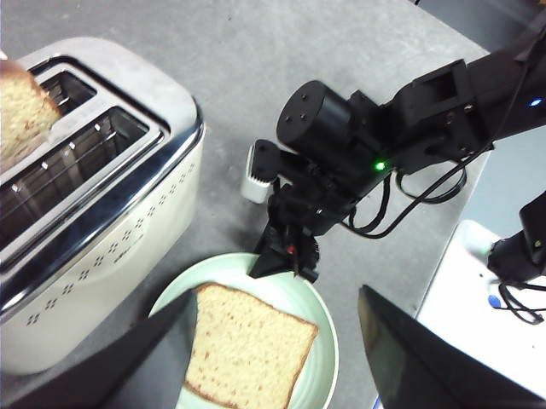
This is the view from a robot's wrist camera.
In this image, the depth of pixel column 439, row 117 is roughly 11.0 inches.
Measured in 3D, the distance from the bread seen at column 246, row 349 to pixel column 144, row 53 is 18.2 inches.
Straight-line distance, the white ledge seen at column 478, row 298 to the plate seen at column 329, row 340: 8.8 inches.
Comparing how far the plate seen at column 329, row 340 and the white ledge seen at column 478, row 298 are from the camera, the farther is the white ledge.
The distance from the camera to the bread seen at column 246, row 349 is 16.2 inches.
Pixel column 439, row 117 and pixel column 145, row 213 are 9.1 inches apart.
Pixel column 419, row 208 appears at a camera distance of 22.7 inches.
